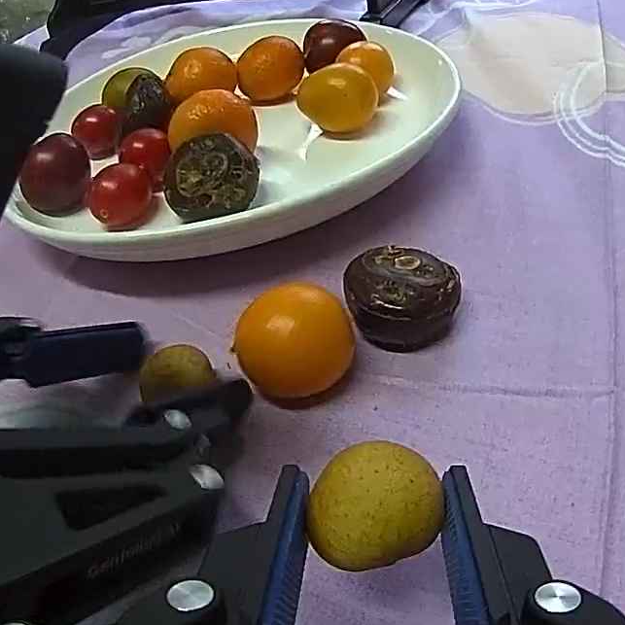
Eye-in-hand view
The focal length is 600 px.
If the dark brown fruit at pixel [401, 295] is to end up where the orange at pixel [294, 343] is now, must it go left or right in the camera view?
Left.

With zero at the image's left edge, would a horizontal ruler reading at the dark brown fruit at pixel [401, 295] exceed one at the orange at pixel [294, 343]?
Yes.

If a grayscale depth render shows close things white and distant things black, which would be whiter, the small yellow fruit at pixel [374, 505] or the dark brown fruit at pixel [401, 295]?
The small yellow fruit.

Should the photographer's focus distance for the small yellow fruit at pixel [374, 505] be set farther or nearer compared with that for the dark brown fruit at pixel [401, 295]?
Nearer.

